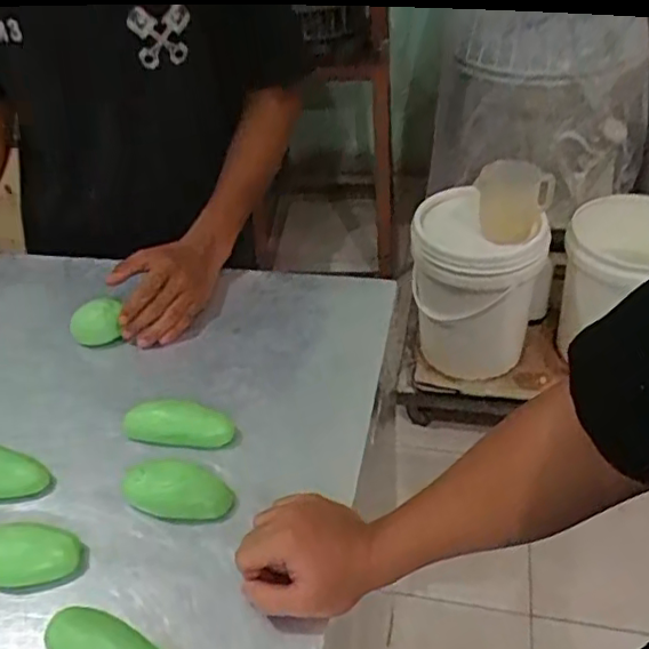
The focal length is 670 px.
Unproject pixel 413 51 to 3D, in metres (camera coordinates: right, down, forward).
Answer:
(0.289, -0.890, 2.193)

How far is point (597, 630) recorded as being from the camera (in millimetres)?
1313

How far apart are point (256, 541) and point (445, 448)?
4.089 ft

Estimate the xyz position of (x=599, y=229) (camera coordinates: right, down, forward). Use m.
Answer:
(0.640, -0.222, 1.564)

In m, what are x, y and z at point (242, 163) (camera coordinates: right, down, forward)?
(-0.109, -0.214, 0.895)

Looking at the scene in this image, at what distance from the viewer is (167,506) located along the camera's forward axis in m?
0.59

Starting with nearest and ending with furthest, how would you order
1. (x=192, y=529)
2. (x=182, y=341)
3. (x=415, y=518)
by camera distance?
(x=415, y=518) → (x=192, y=529) → (x=182, y=341)

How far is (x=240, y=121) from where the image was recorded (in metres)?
0.84

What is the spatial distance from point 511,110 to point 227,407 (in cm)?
113.3

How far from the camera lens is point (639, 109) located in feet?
5.42

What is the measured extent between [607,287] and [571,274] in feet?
0.28

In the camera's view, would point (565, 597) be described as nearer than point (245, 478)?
No

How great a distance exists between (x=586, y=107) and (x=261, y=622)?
4.553ft

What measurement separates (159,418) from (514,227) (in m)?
0.96

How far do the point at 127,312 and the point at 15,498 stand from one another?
0.23m

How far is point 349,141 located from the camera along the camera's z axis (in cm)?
244.0

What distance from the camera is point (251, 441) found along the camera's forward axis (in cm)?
65.3

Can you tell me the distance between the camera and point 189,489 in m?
0.59

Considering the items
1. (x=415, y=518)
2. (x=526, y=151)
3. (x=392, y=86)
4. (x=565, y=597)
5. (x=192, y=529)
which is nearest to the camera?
(x=415, y=518)

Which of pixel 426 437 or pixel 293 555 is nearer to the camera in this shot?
pixel 293 555

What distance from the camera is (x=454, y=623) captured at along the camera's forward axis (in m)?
1.31

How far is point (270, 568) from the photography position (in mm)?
523

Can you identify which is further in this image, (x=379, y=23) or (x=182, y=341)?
(x=379, y=23)
